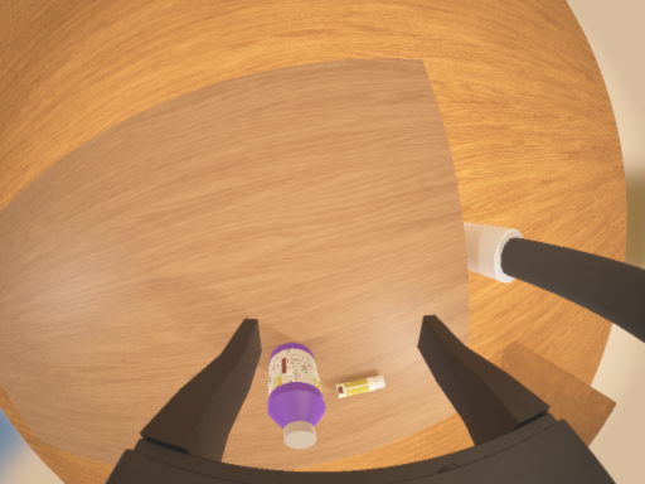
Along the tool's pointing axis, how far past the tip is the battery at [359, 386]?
16.7 centimeters
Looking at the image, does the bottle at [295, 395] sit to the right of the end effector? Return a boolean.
false
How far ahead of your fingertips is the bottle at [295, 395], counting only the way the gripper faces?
7.9 centimeters
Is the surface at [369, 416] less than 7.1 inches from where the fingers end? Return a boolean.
false
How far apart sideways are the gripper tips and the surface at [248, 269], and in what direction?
left: 9.4 centimeters
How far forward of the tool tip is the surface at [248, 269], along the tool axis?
18.1 centimeters
